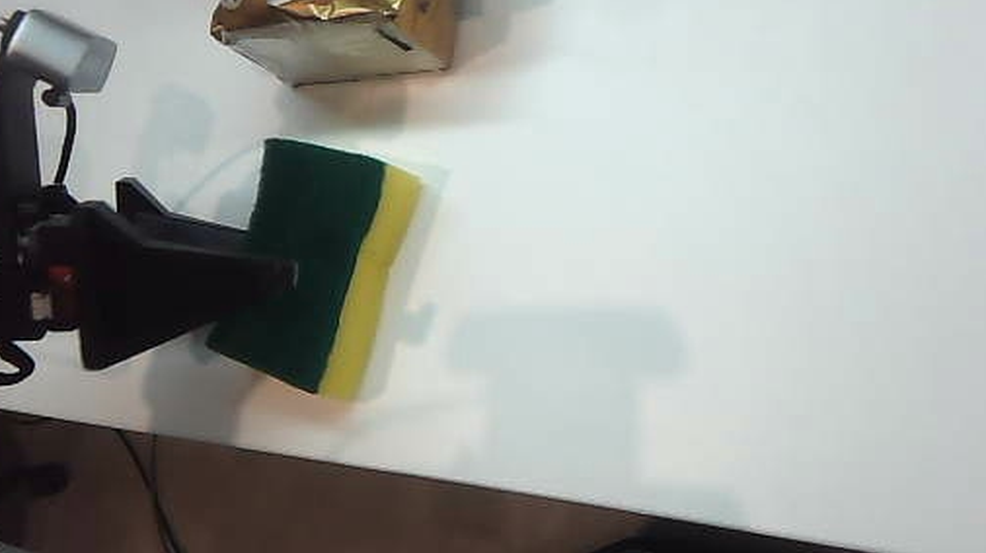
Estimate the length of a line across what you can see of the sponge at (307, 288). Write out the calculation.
True size: about 10.2 cm
Edge pixels: (278, 381), (351, 153)
Size in the image = sqrt((351 - 278)^2 + (381 - 153)^2) = 239 px
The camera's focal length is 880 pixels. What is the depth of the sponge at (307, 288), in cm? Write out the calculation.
Distance = focal length * true size / size in the image = 880 * 10.2 / 239 = 37.6 cm
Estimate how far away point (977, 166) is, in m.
0.276
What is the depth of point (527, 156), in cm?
36.3
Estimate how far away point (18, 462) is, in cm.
191.5
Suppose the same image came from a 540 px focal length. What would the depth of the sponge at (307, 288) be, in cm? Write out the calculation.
Distance = focal length * true size / size in the image = 540 * 10.2 / 239 = 23.0 cm
